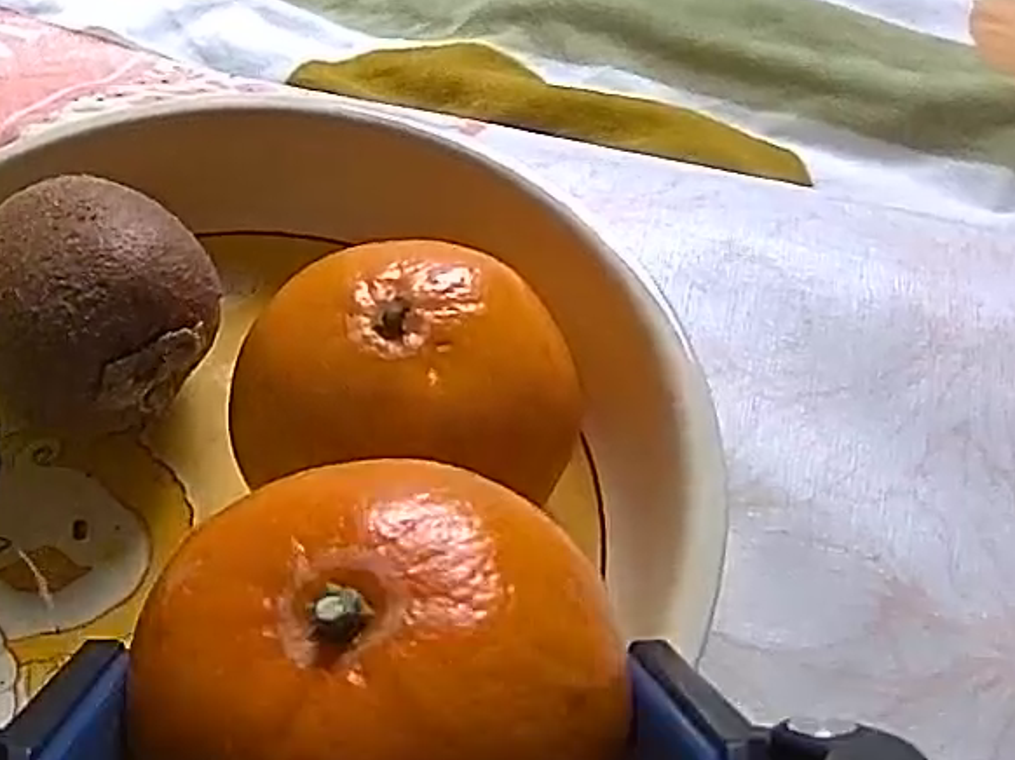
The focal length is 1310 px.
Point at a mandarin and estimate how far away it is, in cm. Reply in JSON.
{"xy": [381, 668], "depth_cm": 11.2}
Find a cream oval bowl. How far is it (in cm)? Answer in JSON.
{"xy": [274, 180], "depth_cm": 29.5}
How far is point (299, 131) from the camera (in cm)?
29.1
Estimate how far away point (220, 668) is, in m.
0.116
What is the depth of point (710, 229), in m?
0.306
